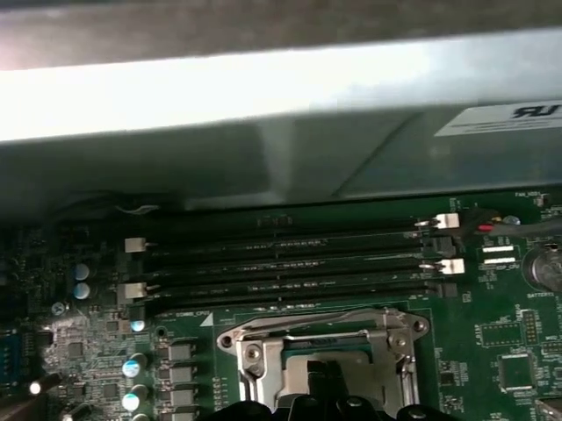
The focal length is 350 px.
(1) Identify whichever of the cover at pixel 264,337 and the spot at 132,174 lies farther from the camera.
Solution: the cover at pixel 264,337
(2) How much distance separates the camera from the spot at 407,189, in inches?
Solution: 6.0in
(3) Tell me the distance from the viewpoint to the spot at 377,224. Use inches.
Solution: 6.8in
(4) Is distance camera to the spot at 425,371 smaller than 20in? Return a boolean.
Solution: true
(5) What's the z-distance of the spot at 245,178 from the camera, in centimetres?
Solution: 11.5cm
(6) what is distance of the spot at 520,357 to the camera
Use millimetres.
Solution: 168mm
